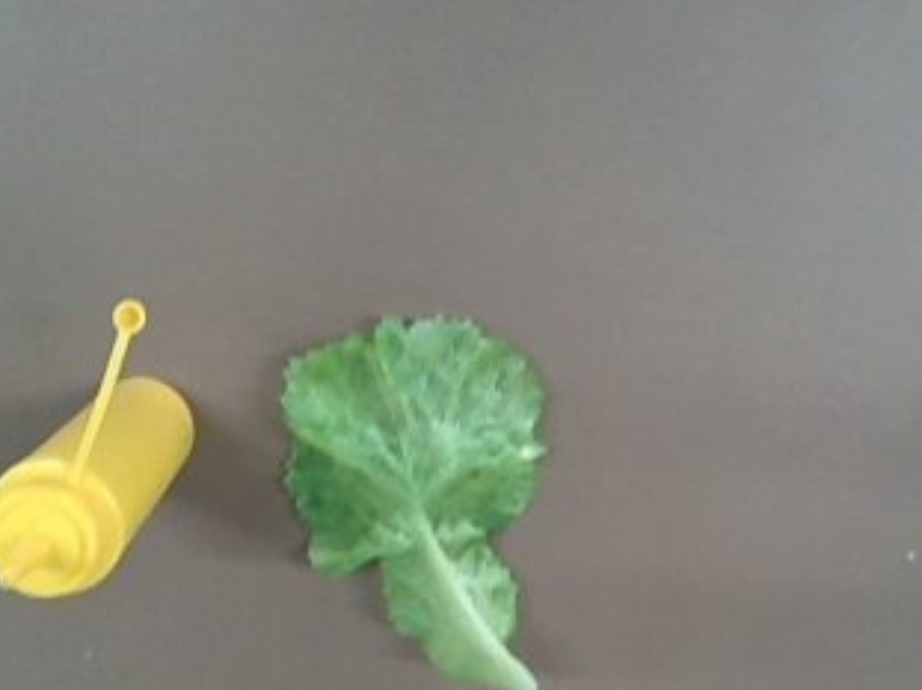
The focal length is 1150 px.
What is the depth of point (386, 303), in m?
0.494
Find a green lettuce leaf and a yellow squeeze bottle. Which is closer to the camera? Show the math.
Green lettuce leaf: at (413, 419), depth: about 49.0 cm
Yellow squeeze bottle: at (63, 513), depth: about 36.6 cm
Comparison: 36.6 < 49.0
Answer: yellow squeeze bottle
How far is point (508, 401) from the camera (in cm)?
49.4
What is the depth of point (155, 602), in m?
0.536
